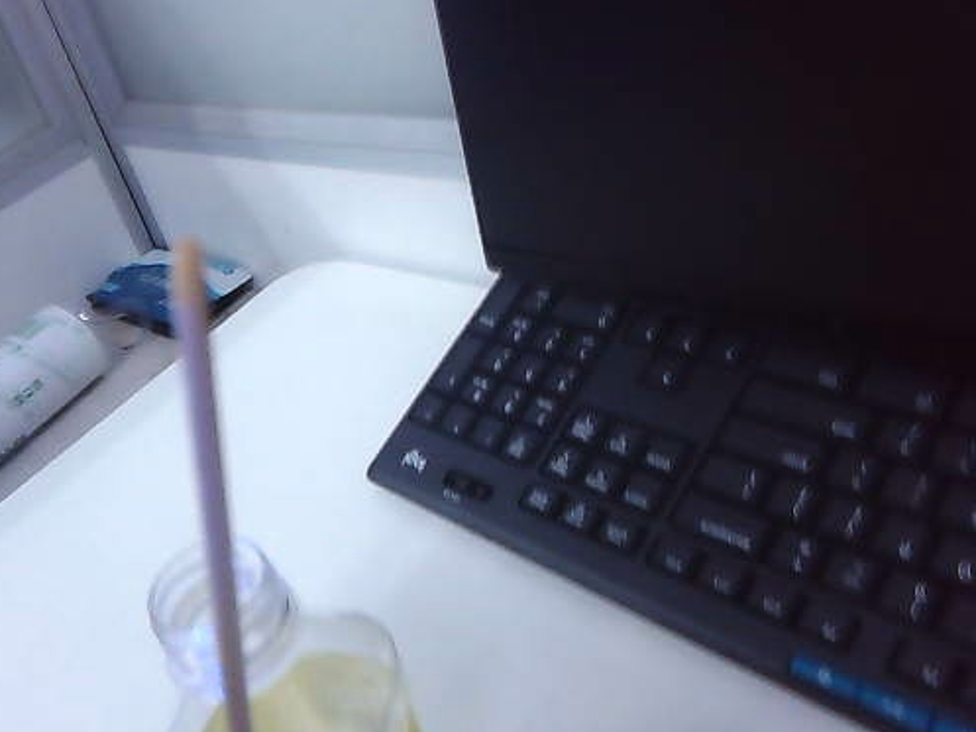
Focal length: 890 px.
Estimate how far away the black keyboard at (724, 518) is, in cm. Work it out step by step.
True size ~ 13.3 cm
Endpoints: (671, 626), (811, 343)
Apparent size = sqrt((811 - 671)**2 + (626 - 343)**2) = 316 px
Depth = focal length * true size / apparent size = 890 * 13.3 / 316 = 37.5 cm
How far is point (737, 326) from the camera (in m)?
0.396
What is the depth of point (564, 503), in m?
0.390
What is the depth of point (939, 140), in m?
0.279
